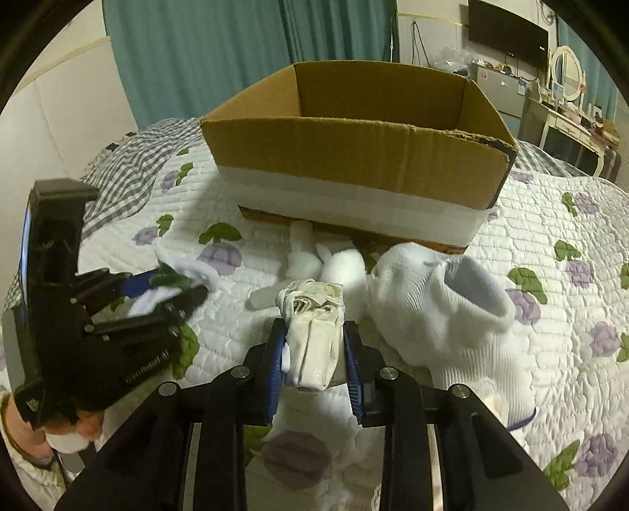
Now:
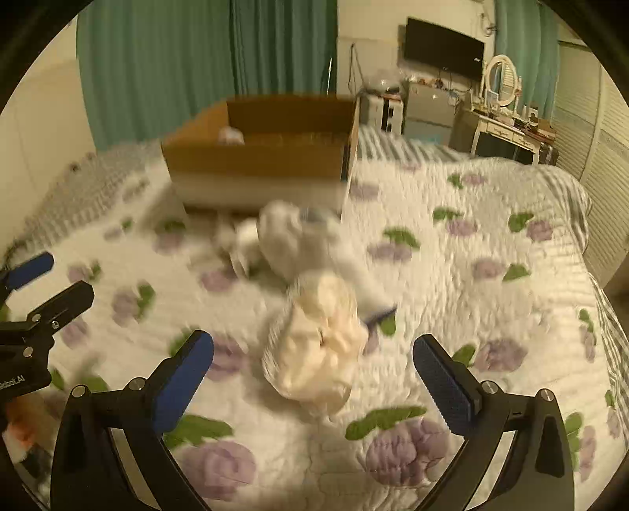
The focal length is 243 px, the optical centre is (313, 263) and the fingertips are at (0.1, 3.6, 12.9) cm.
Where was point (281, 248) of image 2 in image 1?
[414, 325]
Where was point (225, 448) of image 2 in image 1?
out of view
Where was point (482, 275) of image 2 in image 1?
[599, 349]
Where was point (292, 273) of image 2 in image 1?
[426, 364]
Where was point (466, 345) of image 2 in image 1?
[574, 442]
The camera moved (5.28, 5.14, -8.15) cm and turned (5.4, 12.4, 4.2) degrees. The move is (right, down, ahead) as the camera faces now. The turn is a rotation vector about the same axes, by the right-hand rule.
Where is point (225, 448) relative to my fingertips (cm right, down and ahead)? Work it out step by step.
Match in image 1: out of view, so can't triangulate
Depth by eye ≈ 11.9 cm
Right of the camera ≈ -5.9 cm
Down from the camera ≈ 12.3 cm
Offset = (right, down, depth) − fingertips = (-5.9, 12.3, 11.9) − (0.1, 3.6, 12.9) = (-6.0, 8.7, -1.0) cm
If I closed now, would that point be between the fingertips? no
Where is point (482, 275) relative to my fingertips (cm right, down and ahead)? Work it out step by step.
Match in image 1: (599, 349)
Lens distortion: too large to triangulate
Depth by eye ≈ 19.9 cm
Right of the camera ≈ 16.9 cm
Down from the camera ≈ 1.2 cm
Offset = (right, down, depth) − fingertips = (16.9, 1.2, 19.9) − (0.1, 3.6, 12.9) = (16.8, -2.4, 7.0) cm
If I closed now, would that point be between the fingertips? no
